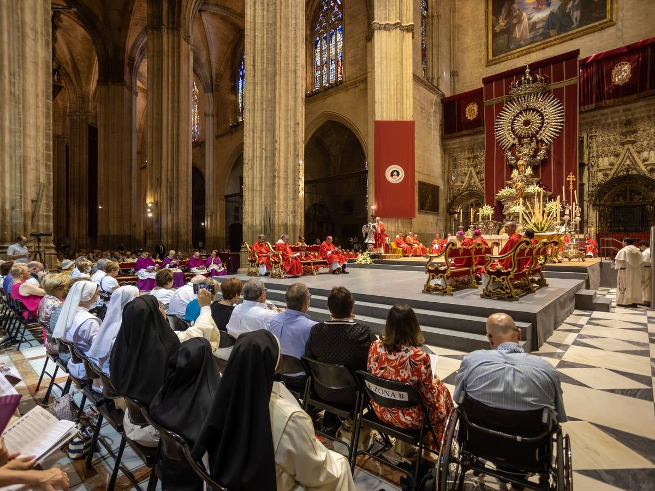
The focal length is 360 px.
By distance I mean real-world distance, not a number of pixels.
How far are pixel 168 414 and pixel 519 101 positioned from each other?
708 inches

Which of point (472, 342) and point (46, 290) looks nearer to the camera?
point (46, 290)

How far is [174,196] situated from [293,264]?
9.97 meters

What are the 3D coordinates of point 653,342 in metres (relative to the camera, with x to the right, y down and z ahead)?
(4.14, 1.24, 4.56)

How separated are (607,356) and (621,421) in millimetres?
1742

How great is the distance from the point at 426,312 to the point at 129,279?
8116mm

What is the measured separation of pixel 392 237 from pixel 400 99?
5.87 meters

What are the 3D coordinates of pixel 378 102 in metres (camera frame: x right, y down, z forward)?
(2.17, -6.08, 15.23)

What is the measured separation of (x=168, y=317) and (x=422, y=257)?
37.3 feet

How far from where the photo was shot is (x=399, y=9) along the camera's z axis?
15.3 meters

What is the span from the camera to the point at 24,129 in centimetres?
817

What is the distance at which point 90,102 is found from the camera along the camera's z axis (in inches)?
977

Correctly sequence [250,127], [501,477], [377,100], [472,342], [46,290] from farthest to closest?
[377,100], [250,127], [472,342], [46,290], [501,477]

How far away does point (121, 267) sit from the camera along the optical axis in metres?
12.3

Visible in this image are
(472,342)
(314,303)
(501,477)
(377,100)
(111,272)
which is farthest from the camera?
(377,100)

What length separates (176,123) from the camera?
671 inches

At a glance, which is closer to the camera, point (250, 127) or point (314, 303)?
point (314, 303)

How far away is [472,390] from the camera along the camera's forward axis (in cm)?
172

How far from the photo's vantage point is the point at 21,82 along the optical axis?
26.4 feet

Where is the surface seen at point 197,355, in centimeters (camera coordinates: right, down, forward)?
(-53, 45, 146)

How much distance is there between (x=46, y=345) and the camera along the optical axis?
10.8 ft

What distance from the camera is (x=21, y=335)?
5766 mm

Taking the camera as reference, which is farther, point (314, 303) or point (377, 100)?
point (377, 100)
